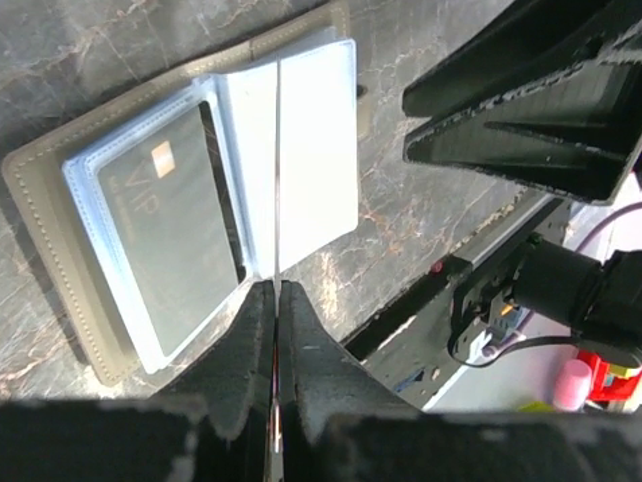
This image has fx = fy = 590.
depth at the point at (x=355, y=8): 10.3 inches
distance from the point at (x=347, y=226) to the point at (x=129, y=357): 4.8 inches
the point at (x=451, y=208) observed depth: 16.2 inches
